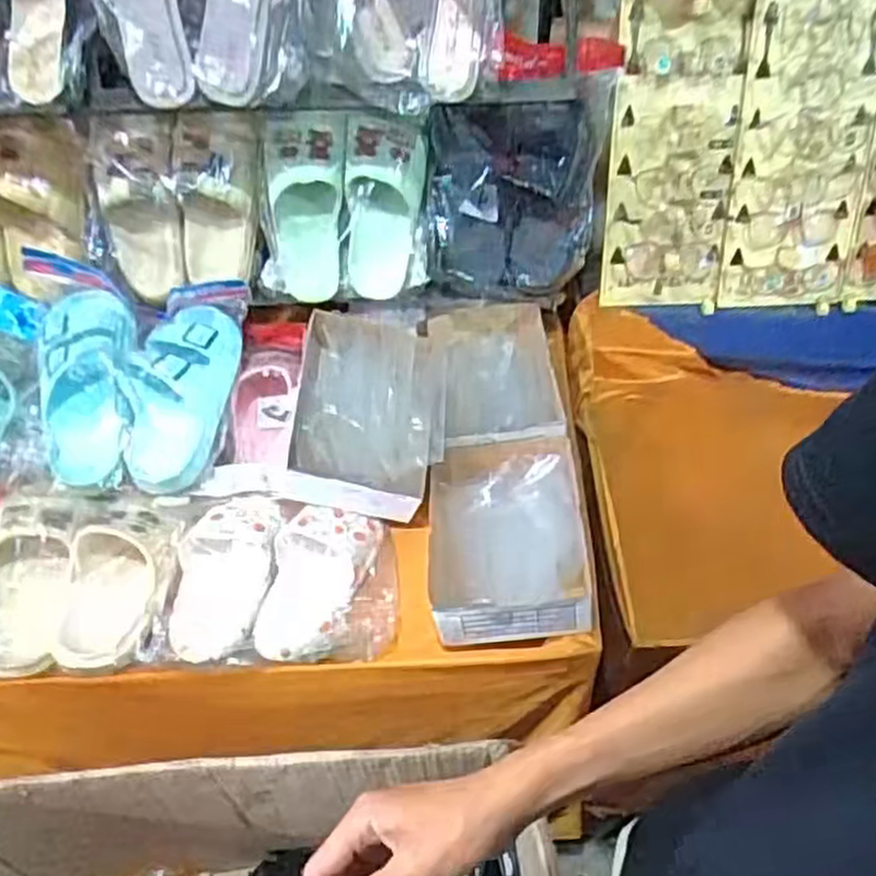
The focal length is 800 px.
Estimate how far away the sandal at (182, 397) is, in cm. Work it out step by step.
Edges: (202, 302), (149, 494)
Real size ~ 23.6 cm
Apparent size = sqrt((202 - 149)**2 + (494 - 302)**2) = 199 px
Depth = focal length * real size / apparent size = 800 * 23.6 / 199 = 94.9 cm
